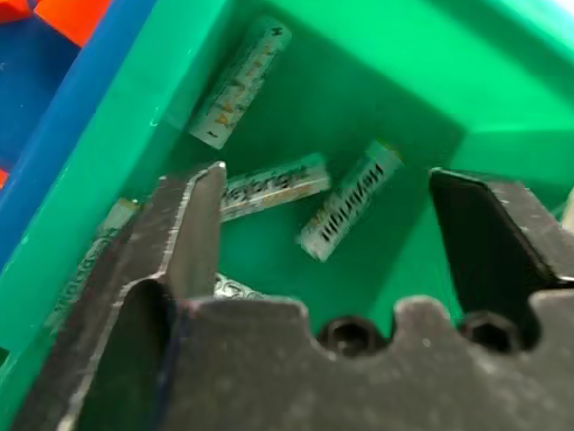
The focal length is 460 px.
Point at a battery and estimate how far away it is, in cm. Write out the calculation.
Position in the image: (268, 37)
Edges: (203, 140), (277, 21)
Span in the image = sqrt((277 - 203)^2 + (140 - 21)^2) = 140 px
Actual span ≈ 5.2 cm
Depth = focal length * actual span / span in the image = 460 * 5.2 / 140 = 17.1 cm
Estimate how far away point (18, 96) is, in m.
0.163
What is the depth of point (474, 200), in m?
0.086
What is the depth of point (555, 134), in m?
0.137
